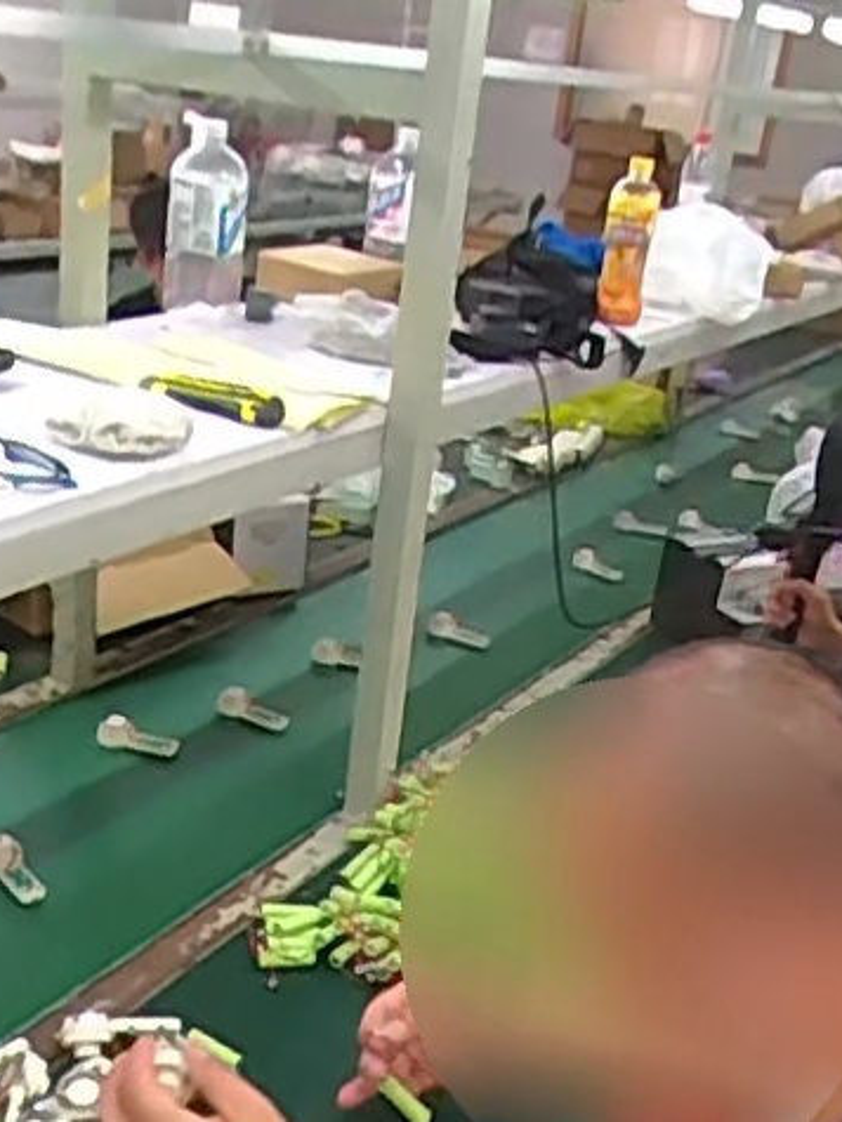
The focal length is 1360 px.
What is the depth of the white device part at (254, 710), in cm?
163.5
